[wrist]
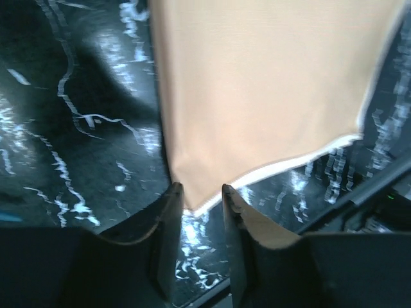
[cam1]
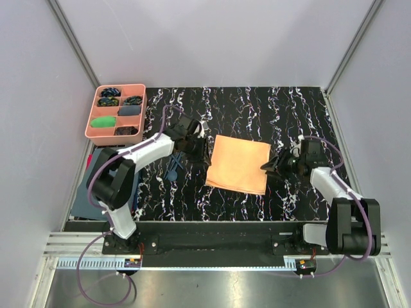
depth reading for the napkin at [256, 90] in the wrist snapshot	0.21 metres.
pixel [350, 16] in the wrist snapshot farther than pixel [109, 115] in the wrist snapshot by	0.06 metres.
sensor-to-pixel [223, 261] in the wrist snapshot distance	0.30 metres.
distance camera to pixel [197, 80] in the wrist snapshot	0.18 metres.
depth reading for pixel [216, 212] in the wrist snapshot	0.26 metres.
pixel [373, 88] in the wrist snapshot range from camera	0.30 metres.
